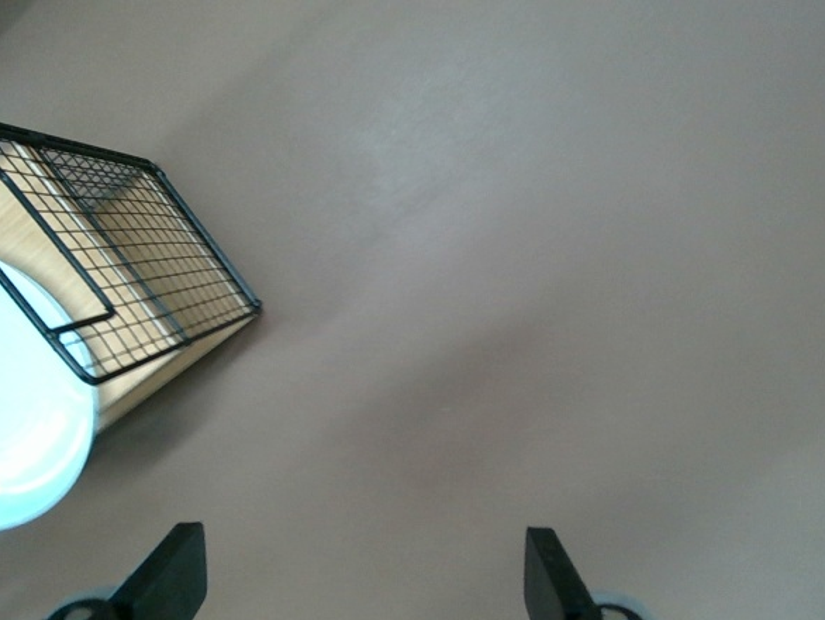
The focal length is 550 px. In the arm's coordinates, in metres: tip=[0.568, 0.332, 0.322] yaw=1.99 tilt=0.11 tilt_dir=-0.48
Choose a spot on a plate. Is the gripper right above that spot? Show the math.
Plate: at (9, 437)
Going straight down, the gripper lands at: (421, 339)
Gap right in the picture ≈ -0.259 m
Gap up in the picture ≈ -0.033 m
Picture right, in the arm's axes = (cos(yaw), sin(yaw)) = (cos(1.99), sin(1.99)) = (-0.407, 0.913)
Picture up, in the arm's axes = (-sin(yaw), cos(yaw)) = (-0.913, -0.407)
Move = gap right × picture right + gap up × picture up = -0.259 × (-0.407, 0.913) + (-0.033) × (-0.913, -0.407) = (0.136, -0.223) m
Goal = tip + move = (0.568, 0.332) + (0.136, -0.223) = (0.704, 0.109) m
Distance to move = √(0.136² + (-0.223)²) = 0.261 m
Lined up (within 0.02 m)? 0.261 ≥ 0.02, so no
